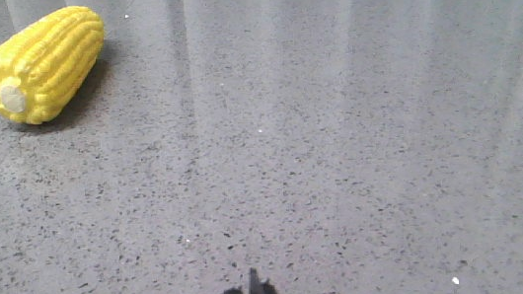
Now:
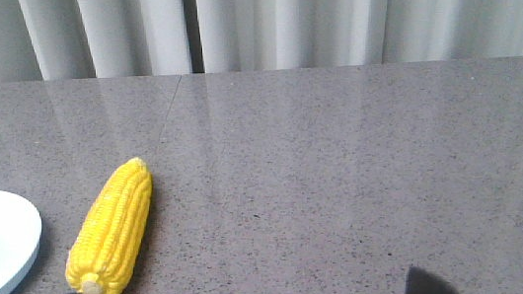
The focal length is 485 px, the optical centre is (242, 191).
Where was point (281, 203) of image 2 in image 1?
[258, 58]
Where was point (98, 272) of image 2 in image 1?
[19, 75]
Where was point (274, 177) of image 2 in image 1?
[251, 41]
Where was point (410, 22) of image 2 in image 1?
out of view
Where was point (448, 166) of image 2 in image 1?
[451, 31]
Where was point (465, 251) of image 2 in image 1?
[475, 88]
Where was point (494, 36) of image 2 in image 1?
out of view
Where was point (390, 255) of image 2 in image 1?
[386, 92]
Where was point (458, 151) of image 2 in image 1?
[461, 21]
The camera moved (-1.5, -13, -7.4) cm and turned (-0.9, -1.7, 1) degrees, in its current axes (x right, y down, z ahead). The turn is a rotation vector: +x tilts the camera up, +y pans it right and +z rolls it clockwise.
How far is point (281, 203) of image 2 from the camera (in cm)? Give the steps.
Match in image 1: (258, 58)
Lens distortion: small
Corrected for the turn = (258, 58) rotated by (0.9, 1.7, -1) degrees = (270, 49)
Shift in y = 49 - 203 = -154 px
Pixels from centre = 49 - 191 = -142 px
Depth = (focal length * move down - pixels from centre * move ahead) / shift = (485 * (-13) - (-142) * (-7.4)) / (-154) = (-6305 - 1050.8) / (-154) = -7355.8 / (-154) = 47.8 cm
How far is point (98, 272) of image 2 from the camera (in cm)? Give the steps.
Match in image 1: (19, 75)
Lens distortion: small
Corrected for the turn = (19, 75) rotated by (0.9, 1.7, -1) degrees = (33, 72)
Shift in y = 72 - 272 = -200 px
Pixels from centre = 72 - 191 = -119 px
Depth = (focal length * move down - pixels from centre * move ahead) / shift = (485 * (-13) - (-119) * (-7.4)) / (-200) = (-6305 - 880.6) / (-200) = -7185.6 / (-200) = 35.9 cm
